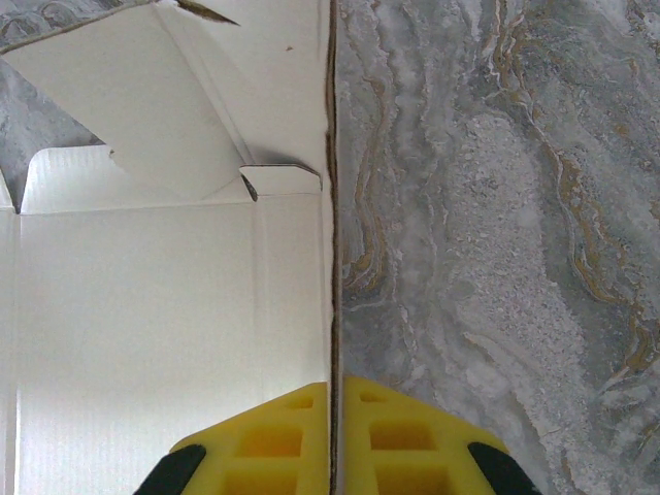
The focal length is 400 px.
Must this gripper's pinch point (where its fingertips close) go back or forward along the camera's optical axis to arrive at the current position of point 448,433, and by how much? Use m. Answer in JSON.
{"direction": "back", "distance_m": 0.027}

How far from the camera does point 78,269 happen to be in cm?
23.2

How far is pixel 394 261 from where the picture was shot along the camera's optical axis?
8.91 inches

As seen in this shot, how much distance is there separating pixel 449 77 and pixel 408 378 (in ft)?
0.570

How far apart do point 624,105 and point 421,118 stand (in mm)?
117

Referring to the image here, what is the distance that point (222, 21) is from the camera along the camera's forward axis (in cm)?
9.7

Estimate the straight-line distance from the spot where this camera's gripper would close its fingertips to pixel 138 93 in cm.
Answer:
10.3

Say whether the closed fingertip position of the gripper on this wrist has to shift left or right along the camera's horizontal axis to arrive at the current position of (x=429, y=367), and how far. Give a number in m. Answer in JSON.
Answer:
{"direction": "right", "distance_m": 0.053}

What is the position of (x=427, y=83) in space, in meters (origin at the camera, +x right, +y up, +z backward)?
(0.056, 0.096, -0.234)

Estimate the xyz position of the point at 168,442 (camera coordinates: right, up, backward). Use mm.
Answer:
(-90, -108, -222)

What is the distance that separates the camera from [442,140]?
231mm

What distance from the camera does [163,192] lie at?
23.4 cm

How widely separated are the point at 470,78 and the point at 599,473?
22.9 cm

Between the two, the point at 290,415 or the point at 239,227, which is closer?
the point at 290,415

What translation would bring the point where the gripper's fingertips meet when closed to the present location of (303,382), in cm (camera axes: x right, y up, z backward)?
(-1.6, -3.9, -12.9)

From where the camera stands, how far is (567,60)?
0.232 metres

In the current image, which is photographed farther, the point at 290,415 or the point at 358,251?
the point at 358,251

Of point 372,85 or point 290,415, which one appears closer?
point 290,415

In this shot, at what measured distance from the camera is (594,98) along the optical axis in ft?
0.754

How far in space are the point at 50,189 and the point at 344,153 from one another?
0.176 metres

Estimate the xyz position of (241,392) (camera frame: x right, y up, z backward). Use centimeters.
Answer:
(-5.0, -8.0, -22.3)

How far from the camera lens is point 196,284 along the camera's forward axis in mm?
229

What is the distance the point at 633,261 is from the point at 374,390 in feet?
0.688

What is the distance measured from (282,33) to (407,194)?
143 millimetres

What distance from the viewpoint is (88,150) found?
23.8cm
